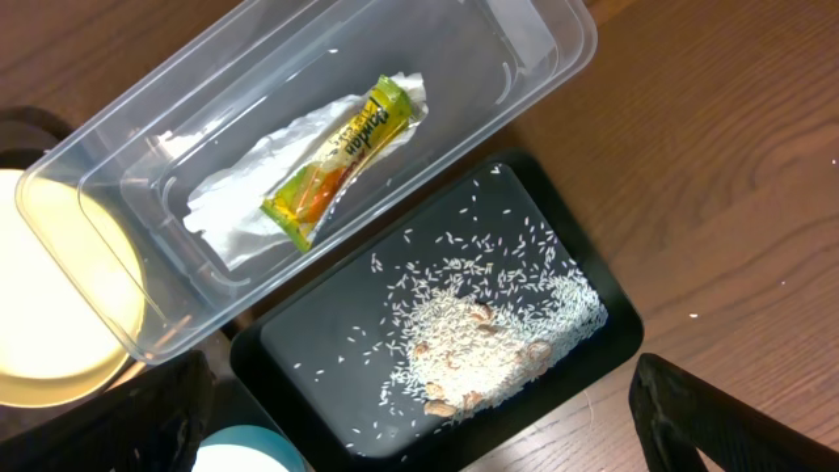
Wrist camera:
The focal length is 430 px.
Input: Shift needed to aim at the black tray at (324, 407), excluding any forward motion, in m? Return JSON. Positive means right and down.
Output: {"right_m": -0.079, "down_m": 0.212}
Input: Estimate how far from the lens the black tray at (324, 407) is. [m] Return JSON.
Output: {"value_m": 0.360}
